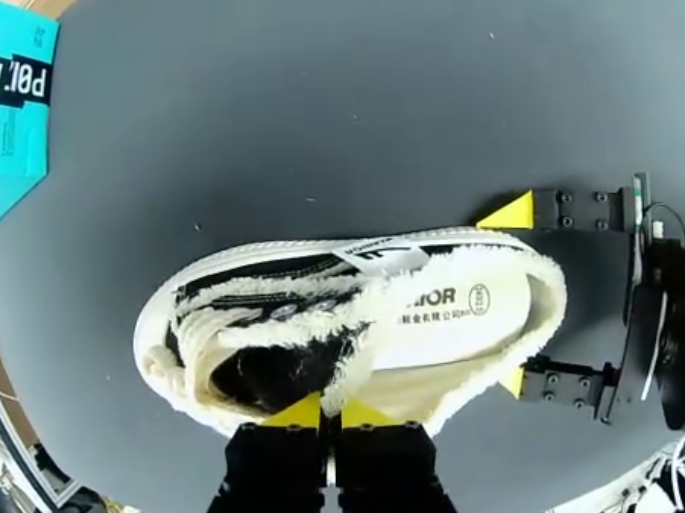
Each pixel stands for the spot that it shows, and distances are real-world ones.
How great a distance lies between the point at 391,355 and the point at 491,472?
165 mm

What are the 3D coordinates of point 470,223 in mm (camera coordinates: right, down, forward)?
(76, -20, 181)

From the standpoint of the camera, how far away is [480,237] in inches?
6.10

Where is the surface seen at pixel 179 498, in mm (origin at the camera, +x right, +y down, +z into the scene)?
(-188, 278, 257)

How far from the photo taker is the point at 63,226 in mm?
225

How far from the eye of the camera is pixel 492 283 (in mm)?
155

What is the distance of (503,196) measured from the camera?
176mm

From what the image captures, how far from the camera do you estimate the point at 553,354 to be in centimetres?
18.4

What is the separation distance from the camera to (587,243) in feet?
0.560

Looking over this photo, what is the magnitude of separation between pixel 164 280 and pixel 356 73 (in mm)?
195

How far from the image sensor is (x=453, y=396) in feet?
0.424

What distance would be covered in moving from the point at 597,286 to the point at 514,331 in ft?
0.299

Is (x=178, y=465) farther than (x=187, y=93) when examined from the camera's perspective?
Yes

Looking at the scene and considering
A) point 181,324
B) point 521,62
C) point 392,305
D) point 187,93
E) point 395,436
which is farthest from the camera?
point 187,93

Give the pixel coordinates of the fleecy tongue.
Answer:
(333, 380)

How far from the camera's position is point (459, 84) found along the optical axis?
169 mm

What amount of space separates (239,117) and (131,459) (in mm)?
379

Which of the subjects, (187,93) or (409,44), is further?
(187,93)
